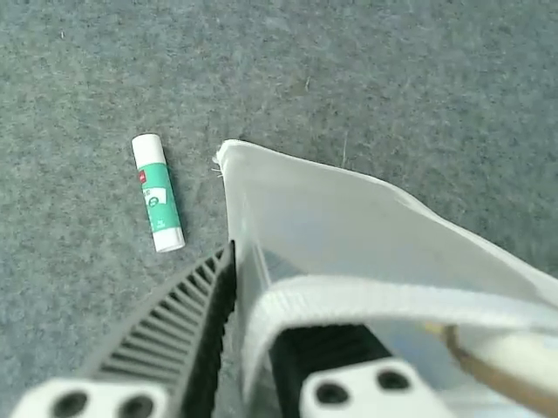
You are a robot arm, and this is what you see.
Query: What's the camera's distance to the carpet near column 391, row 70? Roughly is fine. Don't use digits.
Result: thirty-one centimetres
Query: What's the camera's distance to the point at column 83, row 30? Roughly is fine. Don't use digits.
Result: thirty centimetres
Query: What's the camera's distance to the glue stick near column 156, row 194? Roughly is fine. Don't use digits.
Result: twenty-seven centimetres
